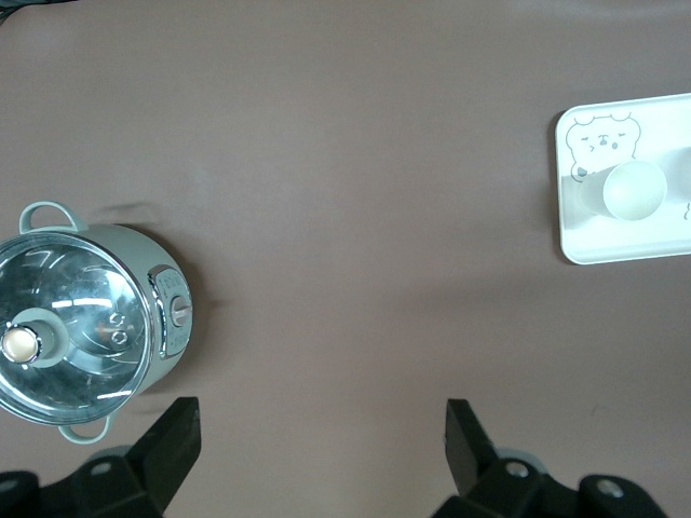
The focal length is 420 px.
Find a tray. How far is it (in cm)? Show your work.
Location: (598, 135)
Edges: (622, 102), (629, 259)
Apparent size = √((629 − 622)² + (259 − 102)²) = 157 px
Actual size ≈ 22.1 cm
Depth = focal length × actual size ÷ apparent size = 420 × 22.1 ÷ 157 = 59.1 cm
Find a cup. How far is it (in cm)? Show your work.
Location: (627, 191)
Edges: (615, 166), (633, 220)
Apparent size = √((633 − 615)² + (220 − 166)²) = 57 px
Actual size ≈ 7.1 cm
Depth = focal length × actual size ÷ apparent size = 420 × 7.1 ÷ 57 = 52.3 cm
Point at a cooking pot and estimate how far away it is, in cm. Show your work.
Location: (97, 301)
Edges: (32, 421), (125, 227)
Apparent size = √((125 − 32)² + (421 − 227)²) = 215 px
Actual size ≈ 26.9 cm
Depth = focal length × actual size ÷ apparent size = 420 × 26.9 ÷ 215 = 52.5 cm
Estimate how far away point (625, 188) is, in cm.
52.3
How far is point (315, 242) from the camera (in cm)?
61.6
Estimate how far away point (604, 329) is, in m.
0.62
